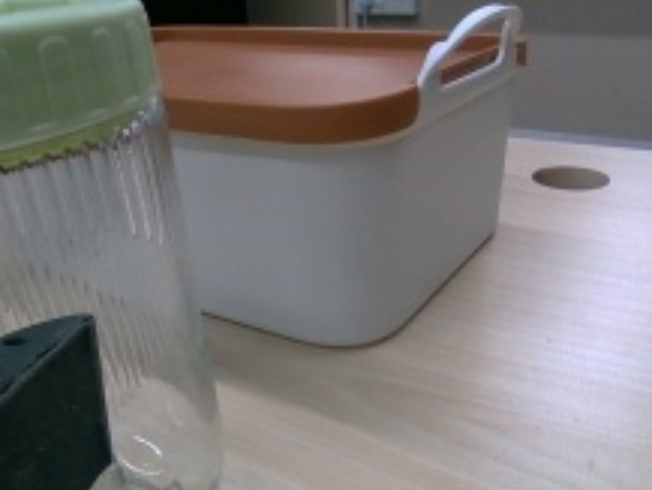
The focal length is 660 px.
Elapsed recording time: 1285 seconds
(1) If I'm looking through this camera, how far away is point (650, 374)?
Solution: Measured from the camera, point (650, 374) is 8.9 in away.
(2) Range to the orange lid @ (319, 112)?
Solution: In this image, the depth of the orange lid @ (319, 112) is roughly 8.3 in.
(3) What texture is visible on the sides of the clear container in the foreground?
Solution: The clear container has narrow ridges running along its sides.
(4) Is distance camera to point (638, 172) smaller than 40 in? Yes or no?
Solution: Yes
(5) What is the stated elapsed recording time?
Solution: 1285 seconds
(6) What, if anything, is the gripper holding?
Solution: Nothing clearly visible
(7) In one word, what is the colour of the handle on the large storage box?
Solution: White
